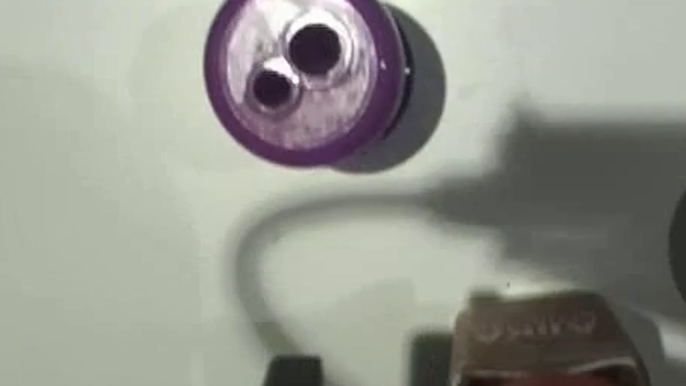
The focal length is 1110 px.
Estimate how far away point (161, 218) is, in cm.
31.2
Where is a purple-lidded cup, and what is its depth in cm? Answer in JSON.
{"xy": [305, 60], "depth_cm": 24.7}
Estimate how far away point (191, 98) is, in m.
0.307
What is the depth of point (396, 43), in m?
0.250
